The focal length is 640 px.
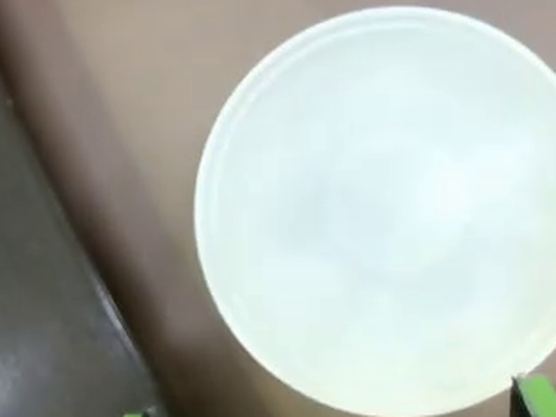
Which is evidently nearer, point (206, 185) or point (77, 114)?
point (206, 185)

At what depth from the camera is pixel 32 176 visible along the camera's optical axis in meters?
0.227

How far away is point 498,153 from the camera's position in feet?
0.540

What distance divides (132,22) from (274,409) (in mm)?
148

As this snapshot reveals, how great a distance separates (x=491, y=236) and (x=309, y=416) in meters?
0.100

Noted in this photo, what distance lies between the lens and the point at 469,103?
0.164 meters

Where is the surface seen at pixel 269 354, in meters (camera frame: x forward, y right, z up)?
(0.173, -0.003, -0.040)

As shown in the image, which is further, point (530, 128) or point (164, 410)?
point (164, 410)

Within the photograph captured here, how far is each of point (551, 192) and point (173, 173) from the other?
0.414ft

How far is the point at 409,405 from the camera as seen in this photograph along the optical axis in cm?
17.0

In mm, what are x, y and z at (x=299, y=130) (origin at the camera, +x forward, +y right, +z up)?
(170, 6, 21)

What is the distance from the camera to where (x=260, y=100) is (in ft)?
0.552

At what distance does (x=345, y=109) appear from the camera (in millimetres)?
169

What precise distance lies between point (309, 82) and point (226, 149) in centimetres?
2.8

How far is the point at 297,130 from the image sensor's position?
0.170 meters

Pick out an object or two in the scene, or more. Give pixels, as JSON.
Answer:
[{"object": "bowl", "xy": [404, 208]}]

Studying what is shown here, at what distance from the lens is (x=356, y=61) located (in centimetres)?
16.6
